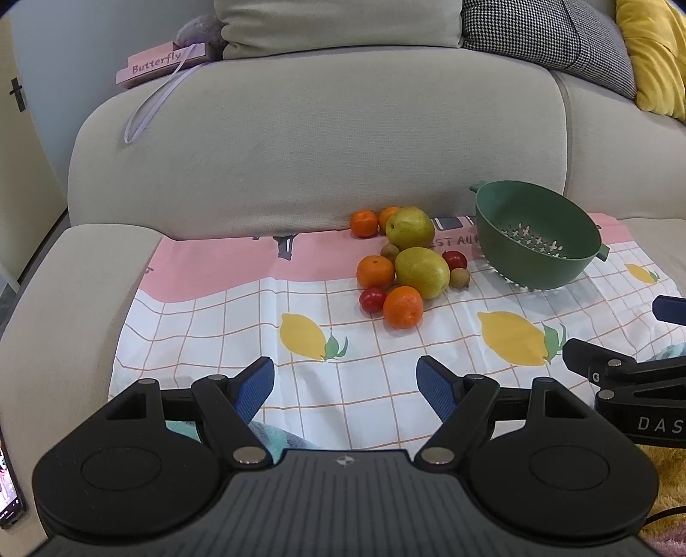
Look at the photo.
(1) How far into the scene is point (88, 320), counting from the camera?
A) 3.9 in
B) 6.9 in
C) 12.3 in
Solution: C
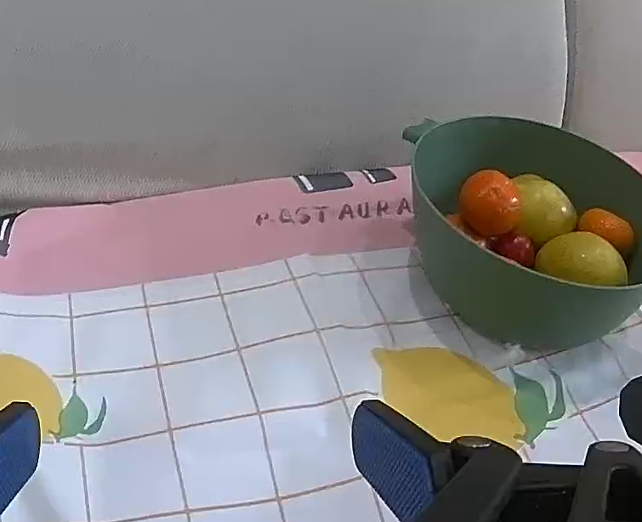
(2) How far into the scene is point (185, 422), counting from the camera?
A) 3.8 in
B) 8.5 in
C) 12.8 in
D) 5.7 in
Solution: C
